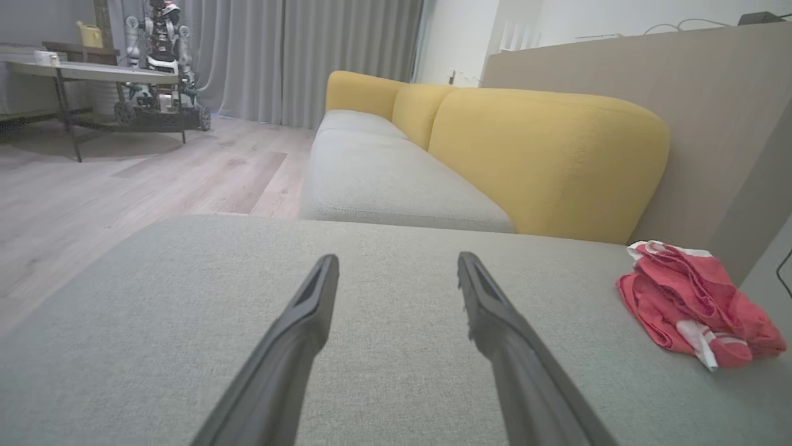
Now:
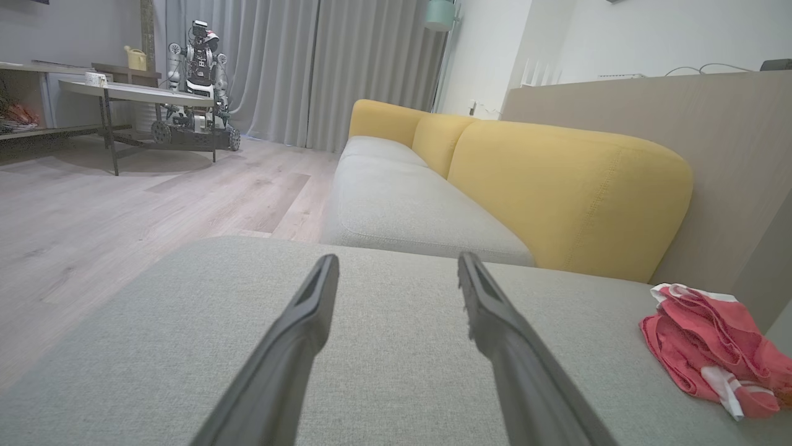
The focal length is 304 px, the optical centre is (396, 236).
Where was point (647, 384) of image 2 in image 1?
[623, 340]
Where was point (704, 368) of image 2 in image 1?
[679, 322]
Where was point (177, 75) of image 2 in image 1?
[137, 51]
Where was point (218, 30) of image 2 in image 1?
[178, 1]
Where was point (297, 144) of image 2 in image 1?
[272, 121]
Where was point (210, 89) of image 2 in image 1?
[174, 65]
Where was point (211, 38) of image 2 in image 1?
[172, 9]
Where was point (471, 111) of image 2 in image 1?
[451, 80]
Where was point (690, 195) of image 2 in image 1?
[667, 155]
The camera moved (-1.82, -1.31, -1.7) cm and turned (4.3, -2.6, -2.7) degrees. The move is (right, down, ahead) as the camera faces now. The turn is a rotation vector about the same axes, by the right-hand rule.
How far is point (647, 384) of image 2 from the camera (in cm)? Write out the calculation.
In image 1: (623, 340)
Lens distortion: too large to triangulate
Estimated depth ≈ 34.2 cm
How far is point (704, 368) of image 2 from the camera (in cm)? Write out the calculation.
In image 1: (679, 322)
Lens distortion: too large to triangulate
Estimated depth ≈ 35.4 cm
